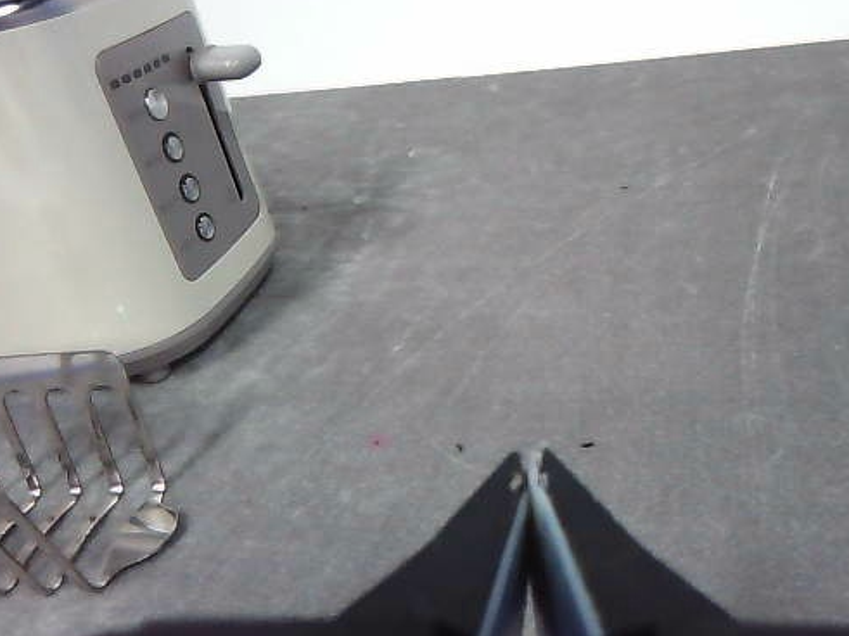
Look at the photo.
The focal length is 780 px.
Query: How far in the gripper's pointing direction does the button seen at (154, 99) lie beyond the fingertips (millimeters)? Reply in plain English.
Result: The button seen at (154, 99) lies ahead of the gripper tips, along the gripper axis, by 260 mm.
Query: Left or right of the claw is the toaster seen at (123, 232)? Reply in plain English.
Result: Compared with the jaws, the toaster seen at (123, 232) is off to the left.
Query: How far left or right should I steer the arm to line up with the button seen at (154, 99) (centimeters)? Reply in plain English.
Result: Measured left/right from the fingertips, the button seen at (154, 99) sits 16.9 cm left.
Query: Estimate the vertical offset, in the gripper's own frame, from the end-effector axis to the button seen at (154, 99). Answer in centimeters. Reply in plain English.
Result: The TCP, moving up or down in the gripper's frame to center on the button seen at (154, 99), needs to go 3.8 cm up.
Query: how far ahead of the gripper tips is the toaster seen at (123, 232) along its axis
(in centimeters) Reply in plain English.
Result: The forward offset of the toaster seen at (123, 232) from the gripper's fingertips along the approach axis is 23.1 cm.
